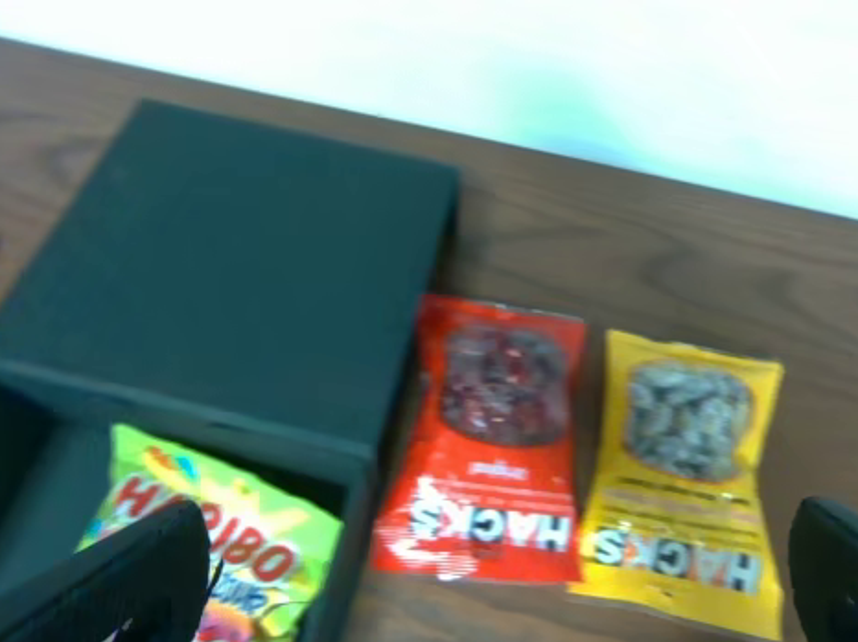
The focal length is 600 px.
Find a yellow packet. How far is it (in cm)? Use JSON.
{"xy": [676, 558], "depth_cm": 33.0}
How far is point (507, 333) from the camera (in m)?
0.371
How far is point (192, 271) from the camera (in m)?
0.313
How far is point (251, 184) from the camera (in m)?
0.341
